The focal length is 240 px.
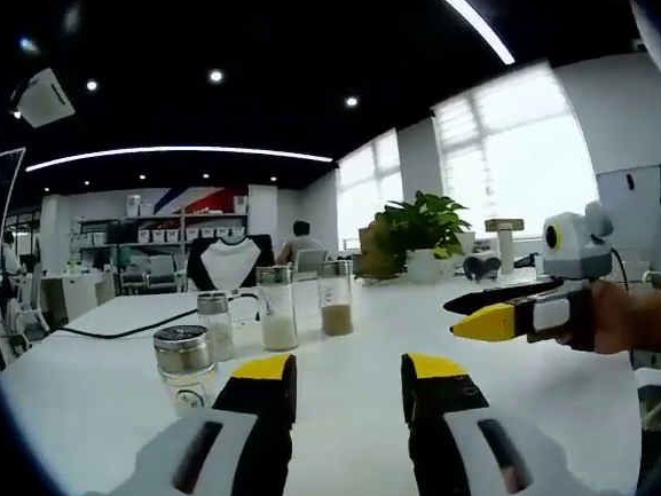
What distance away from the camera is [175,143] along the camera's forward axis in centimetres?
387.2

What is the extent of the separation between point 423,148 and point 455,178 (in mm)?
799

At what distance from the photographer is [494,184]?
202.1 centimetres

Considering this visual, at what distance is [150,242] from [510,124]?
5.039 meters

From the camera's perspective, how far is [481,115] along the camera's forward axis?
204.2cm

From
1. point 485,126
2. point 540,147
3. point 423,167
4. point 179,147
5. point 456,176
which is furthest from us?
point 179,147

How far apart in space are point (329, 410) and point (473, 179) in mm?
2783

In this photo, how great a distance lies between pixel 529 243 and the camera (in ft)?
5.241

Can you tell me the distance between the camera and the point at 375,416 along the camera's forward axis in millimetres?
138

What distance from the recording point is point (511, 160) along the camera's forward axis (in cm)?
180.4

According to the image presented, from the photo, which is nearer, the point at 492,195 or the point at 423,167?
the point at 492,195

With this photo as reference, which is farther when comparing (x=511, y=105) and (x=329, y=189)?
(x=329, y=189)

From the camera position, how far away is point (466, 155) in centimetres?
233.3

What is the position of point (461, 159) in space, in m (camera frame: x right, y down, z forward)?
(1.521, -1.056, 2.413)

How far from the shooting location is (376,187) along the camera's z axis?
3.961 metres

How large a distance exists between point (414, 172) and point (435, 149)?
502 mm

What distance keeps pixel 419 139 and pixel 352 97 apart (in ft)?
4.019

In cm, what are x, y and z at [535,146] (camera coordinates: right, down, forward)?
(191.3, -99.2, 150.9)

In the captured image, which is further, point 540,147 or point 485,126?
point 485,126

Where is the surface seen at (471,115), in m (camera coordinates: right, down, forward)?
(1.628, -1.595, 2.180)

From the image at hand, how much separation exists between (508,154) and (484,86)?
94.2 centimetres

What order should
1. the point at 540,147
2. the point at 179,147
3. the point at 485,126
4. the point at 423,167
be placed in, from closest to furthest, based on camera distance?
the point at 540,147 < the point at 485,126 < the point at 423,167 < the point at 179,147

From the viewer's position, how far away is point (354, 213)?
4449mm
